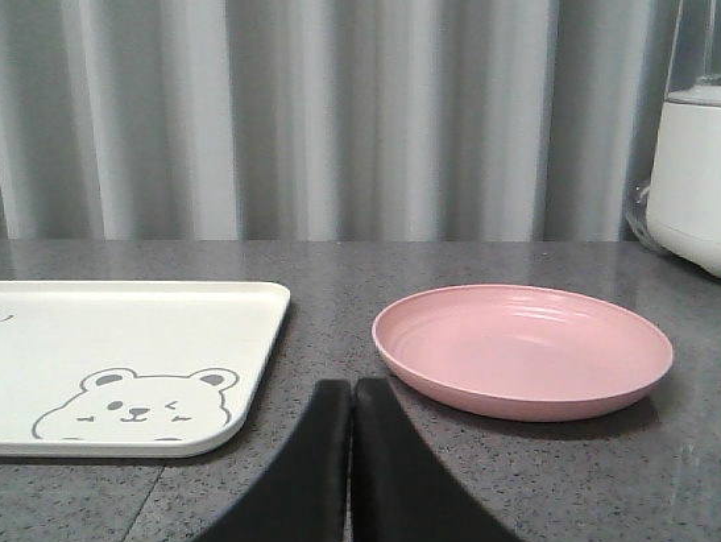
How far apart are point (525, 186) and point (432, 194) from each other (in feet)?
0.36

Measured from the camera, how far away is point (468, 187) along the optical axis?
2.688ft

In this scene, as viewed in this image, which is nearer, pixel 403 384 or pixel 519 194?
pixel 403 384

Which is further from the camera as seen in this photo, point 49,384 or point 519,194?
point 519,194

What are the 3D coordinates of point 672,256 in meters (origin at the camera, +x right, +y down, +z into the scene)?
(0.343, -0.016, 0.727)

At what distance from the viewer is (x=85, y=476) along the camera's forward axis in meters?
0.35

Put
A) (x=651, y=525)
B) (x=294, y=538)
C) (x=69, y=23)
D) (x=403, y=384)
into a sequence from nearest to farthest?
(x=294, y=538)
(x=651, y=525)
(x=403, y=384)
(x=69, y=23)

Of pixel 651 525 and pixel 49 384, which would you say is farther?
pixel 49 384

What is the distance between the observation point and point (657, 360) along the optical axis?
0.42m

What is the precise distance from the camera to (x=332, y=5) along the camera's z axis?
2.429 ft

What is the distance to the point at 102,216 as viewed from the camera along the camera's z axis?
0.84m

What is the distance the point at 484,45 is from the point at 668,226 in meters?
0.29

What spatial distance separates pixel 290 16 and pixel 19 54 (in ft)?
1.07

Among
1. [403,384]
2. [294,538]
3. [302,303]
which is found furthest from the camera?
[302,303]

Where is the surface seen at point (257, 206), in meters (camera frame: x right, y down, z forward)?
(-0.130, -0.082, 0.825)

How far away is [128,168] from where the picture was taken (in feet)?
2.65

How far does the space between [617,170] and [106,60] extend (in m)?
0.62

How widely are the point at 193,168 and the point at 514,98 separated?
0.40 m

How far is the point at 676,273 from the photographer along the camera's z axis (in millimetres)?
671

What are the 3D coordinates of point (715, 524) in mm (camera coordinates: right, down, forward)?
(165, 118, 311)

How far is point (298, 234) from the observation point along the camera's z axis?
32.71 inches

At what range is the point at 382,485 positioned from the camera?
8.2 centimetres

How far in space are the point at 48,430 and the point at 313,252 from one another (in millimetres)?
412
